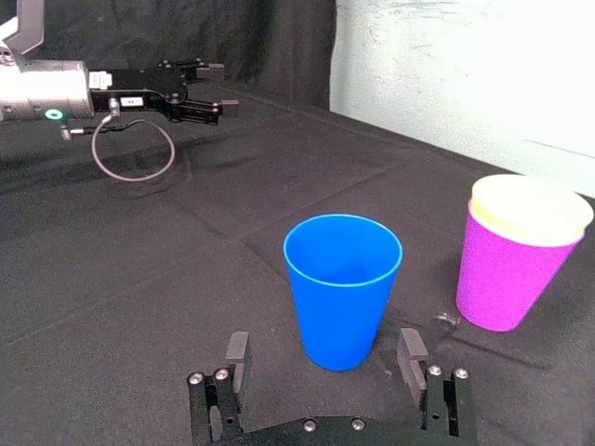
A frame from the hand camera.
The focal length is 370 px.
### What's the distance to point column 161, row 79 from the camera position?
about 39.7 centimeters

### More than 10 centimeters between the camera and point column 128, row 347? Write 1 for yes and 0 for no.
1

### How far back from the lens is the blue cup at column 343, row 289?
about 17.4 centimeters

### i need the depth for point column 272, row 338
about 24.9 centimeters

